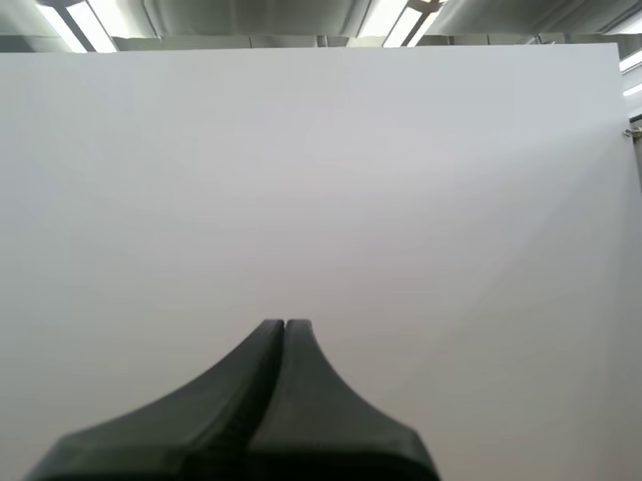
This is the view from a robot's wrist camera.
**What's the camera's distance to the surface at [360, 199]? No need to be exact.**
24 inches.

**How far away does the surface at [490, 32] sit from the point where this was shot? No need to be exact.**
95 inches.

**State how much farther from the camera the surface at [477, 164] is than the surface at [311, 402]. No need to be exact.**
22 inches.

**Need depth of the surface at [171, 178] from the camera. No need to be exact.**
22 inches.

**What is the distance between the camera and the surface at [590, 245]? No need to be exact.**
26 inches.

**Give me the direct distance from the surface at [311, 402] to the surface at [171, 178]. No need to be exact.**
22 inches.

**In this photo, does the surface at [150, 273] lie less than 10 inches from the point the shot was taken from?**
Nope.

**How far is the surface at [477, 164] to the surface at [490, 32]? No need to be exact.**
89 inches.

